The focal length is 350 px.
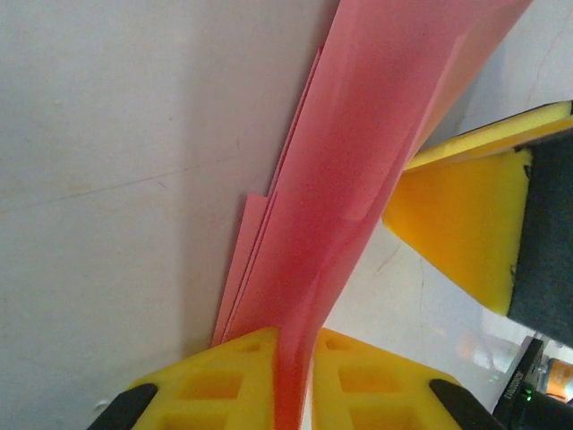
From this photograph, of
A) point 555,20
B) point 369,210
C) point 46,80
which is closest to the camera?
point 46,80

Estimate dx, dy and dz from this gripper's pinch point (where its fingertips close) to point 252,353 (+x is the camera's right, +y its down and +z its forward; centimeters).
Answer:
(-0.9, -0.5, -1.8)

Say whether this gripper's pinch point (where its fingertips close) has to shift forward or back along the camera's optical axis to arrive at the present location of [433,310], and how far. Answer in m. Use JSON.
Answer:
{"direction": "forward", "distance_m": 0.089}

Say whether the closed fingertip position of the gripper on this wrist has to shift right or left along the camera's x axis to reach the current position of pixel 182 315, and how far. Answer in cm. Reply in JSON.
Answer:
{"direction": "left", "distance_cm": 2.5}

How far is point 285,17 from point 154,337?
3.20 inches

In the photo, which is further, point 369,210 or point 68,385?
point 369,210

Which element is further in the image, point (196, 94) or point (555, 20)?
point (555, 20)

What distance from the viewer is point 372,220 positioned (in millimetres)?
105

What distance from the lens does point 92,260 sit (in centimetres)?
6.5

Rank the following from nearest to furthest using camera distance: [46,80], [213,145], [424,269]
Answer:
[46,80]
[213,145]
[424,269]

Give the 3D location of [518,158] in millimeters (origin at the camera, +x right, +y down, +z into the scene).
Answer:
(46, -11, 69)

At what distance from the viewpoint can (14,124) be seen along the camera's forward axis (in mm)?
54

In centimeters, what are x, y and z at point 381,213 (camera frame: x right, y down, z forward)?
(2.7, 0.0, 10.2)

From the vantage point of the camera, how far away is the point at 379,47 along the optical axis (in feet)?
0.354

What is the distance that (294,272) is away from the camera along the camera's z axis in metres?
0.100

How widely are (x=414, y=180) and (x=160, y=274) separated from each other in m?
0.064

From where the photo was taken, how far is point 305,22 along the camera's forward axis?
91mm

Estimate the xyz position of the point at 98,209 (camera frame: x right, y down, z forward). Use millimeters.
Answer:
(-35, -1, 64)

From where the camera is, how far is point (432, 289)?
0.178 m

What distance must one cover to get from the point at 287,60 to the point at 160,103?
0.036 m

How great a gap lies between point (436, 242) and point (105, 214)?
0.234 feet

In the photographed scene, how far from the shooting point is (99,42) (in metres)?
0.060

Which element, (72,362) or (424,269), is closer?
(72,362)

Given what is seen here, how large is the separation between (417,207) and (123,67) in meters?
0.071

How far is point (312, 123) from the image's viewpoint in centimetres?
9.7

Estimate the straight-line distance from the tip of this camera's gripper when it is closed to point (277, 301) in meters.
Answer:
0.012

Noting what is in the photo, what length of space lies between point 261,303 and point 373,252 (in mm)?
55
